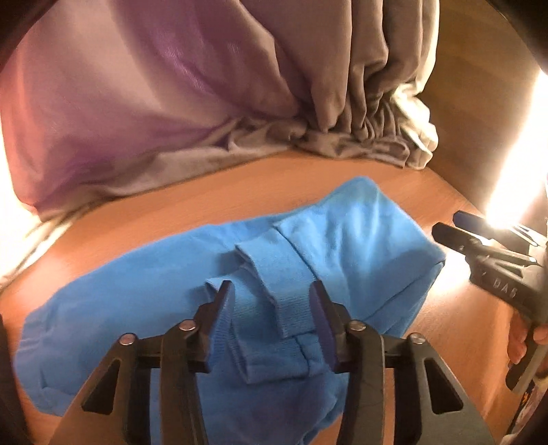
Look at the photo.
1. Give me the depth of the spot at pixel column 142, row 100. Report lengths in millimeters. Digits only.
179
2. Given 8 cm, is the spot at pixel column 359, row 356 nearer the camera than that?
Yes.
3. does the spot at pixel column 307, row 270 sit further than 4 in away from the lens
Yes.
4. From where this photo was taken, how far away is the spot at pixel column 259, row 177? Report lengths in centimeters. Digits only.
29.8
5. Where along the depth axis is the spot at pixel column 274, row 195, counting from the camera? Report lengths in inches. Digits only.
10.7
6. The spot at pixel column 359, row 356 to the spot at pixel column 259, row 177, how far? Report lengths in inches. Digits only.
10.8
